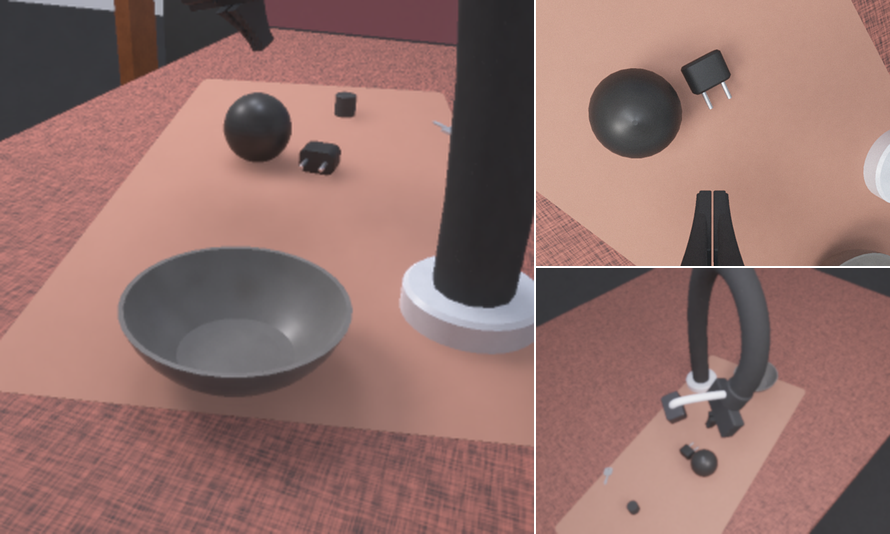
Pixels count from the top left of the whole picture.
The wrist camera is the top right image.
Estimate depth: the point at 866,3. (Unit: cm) About 25.3 centimetres
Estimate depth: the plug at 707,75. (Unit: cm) About 21.0 centimetres
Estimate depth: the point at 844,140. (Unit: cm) About 28.6 centimetres
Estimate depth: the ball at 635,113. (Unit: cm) About 16.4 centimetres
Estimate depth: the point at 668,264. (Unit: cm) About 27.2 centimetres
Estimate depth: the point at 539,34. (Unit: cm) About 19.8 centimetres
